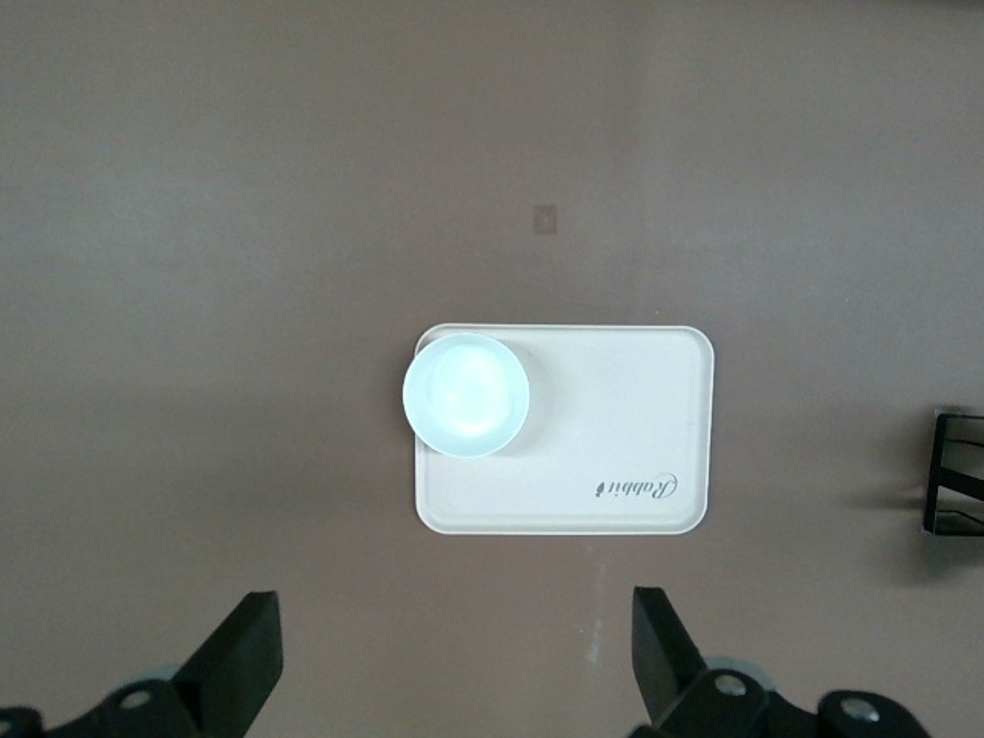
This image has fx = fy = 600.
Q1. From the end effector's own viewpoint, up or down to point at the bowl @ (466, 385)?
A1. Should be up.

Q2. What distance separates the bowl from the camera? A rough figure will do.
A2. The depth is 23 inches.

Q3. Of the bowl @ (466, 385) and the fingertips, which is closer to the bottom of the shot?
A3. The fingertips are nearer the bottom of the shot than the bowl @ (466, 385).

